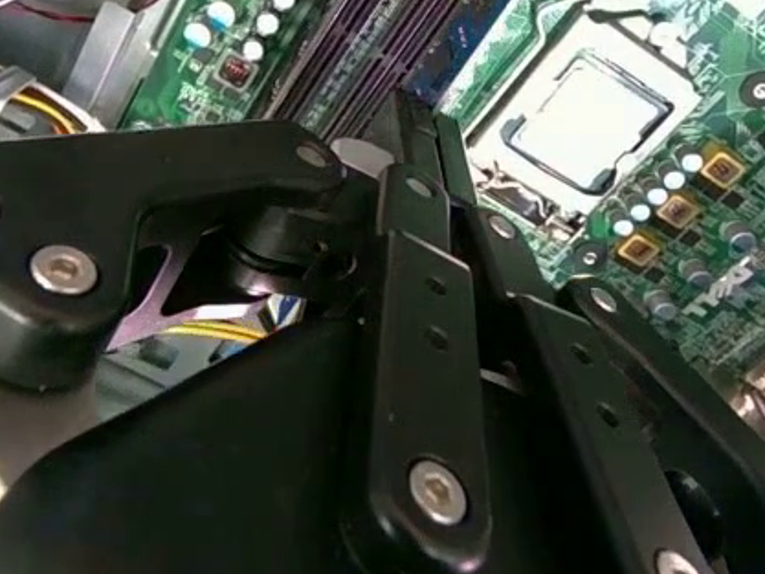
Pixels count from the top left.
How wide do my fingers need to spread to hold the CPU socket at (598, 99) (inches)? 2.2 in
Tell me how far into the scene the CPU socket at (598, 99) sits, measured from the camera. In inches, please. 8.4 in
